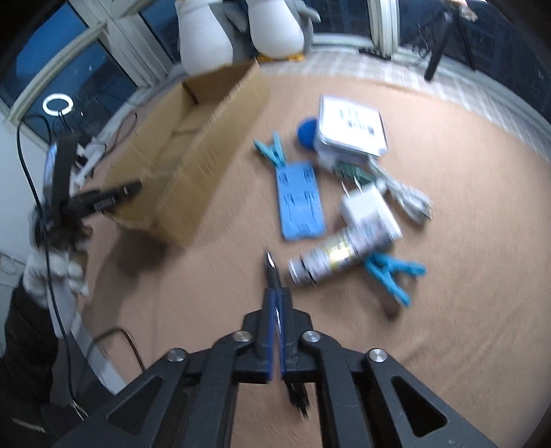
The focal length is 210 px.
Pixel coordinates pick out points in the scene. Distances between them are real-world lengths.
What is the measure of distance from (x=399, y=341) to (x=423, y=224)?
0.101m

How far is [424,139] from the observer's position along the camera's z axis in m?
0.182

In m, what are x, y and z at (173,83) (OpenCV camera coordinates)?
(-0.308, -0.468, 0.455)

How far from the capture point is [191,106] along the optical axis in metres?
0.313

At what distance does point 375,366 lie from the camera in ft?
0.190

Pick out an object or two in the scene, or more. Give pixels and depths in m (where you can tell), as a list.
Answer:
- blue card [299, 202]: 0.188 m
- can [331, 260]: 0.148 m
- white charger [370, 214]

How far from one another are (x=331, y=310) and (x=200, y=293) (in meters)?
0.120

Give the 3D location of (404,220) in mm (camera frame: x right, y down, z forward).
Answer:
(112, -16, 162)

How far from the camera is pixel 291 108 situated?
0.816 ft

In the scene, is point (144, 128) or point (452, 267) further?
point (144, 128)

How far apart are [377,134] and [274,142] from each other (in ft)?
0.359

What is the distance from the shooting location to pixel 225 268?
0.191 meters

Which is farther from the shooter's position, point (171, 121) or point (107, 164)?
point (107, 164)

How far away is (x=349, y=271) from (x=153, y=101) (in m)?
0.651

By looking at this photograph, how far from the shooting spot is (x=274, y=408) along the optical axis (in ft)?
0.444

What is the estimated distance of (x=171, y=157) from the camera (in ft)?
0.902

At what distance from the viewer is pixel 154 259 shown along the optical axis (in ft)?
0.720
